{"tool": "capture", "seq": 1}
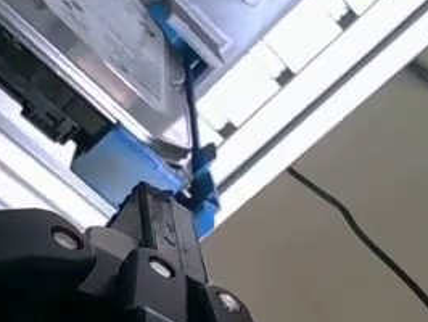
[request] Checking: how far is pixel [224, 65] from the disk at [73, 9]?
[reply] 129 mm
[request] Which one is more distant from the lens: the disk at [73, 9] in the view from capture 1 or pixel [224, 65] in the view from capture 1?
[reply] pixel [224, 65] in the view from capture 1
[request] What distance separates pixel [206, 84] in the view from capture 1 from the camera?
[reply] 328 mm
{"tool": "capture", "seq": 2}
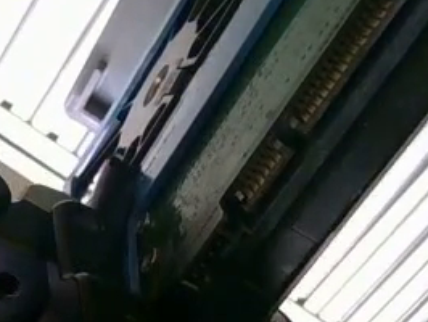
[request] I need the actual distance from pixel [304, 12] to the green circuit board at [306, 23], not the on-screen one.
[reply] 4 mm
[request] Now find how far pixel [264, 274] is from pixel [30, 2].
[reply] 382 mm
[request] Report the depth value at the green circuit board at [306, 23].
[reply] 118 mm
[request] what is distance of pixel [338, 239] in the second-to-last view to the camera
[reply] 1363 mm
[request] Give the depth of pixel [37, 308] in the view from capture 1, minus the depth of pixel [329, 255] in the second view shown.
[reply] -412 mm
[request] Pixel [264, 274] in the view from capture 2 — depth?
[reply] 111 mm
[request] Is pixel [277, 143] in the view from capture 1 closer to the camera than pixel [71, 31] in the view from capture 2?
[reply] yep
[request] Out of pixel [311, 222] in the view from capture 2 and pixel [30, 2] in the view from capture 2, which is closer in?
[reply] pixel [311, 222] in the view from capture 2
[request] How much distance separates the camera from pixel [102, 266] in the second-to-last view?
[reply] 111 mm
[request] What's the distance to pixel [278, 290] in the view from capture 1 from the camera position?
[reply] 1406 mm
